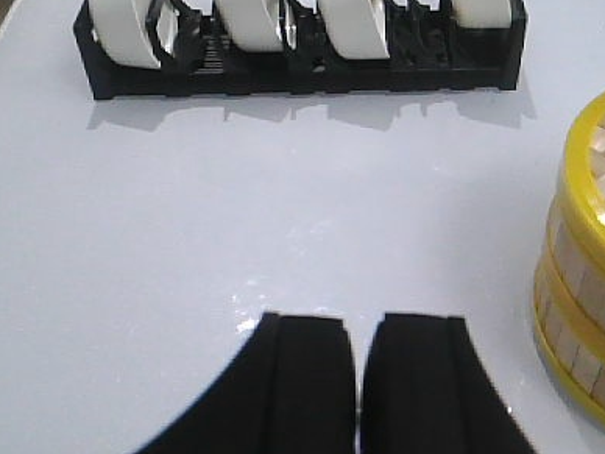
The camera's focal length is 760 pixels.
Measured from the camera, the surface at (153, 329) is 54.7 cm away.
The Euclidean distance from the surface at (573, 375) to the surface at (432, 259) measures 14.1 cm.
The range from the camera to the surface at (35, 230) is 62.4 cm.
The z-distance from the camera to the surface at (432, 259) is 57.4 cm.
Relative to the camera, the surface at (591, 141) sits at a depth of 44.3 cm.
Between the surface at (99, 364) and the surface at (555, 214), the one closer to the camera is the surface at (555, 214).
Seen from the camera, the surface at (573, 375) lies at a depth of 47.3 cm.
